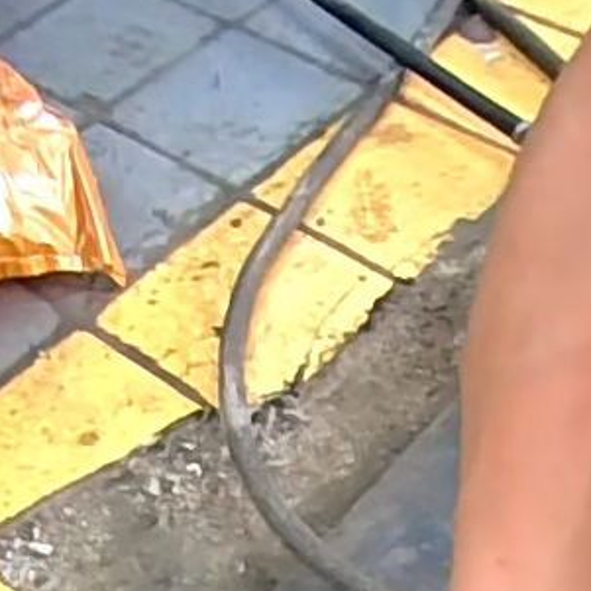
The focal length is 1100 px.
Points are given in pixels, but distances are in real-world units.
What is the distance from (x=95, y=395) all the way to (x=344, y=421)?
0.15 metres

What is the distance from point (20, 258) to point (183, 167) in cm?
17.0

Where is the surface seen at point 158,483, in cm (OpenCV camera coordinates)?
(-8.3, 11.4, 66.2)

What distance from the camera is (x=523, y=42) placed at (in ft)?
2.98

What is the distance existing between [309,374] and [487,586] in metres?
0.43

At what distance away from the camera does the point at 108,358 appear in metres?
0.71

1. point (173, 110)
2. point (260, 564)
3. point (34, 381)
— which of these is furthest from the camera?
point (173, 110)

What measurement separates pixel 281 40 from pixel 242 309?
325 mm

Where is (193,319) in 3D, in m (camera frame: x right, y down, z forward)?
(-0.066, 0.016, 0.721)

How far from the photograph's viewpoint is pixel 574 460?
26.5 centimetres

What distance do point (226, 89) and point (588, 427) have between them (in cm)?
66.0

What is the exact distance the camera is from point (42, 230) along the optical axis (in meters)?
0.71

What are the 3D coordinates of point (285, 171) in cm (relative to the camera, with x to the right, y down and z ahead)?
(-0.6, -8.9, 81.1)

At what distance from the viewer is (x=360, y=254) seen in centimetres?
76.0

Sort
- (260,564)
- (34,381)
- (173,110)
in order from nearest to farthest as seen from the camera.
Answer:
(260,564), (34,381), (173,110)

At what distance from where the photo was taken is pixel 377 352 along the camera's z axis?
0.71m

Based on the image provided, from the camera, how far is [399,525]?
0.62 metres

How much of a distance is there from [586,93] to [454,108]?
0.56 metres

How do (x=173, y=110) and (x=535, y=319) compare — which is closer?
(x=535, y=319)

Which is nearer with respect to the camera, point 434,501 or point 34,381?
point 434,501

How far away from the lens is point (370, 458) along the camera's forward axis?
67.9cm

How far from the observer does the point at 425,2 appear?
0.92 meters
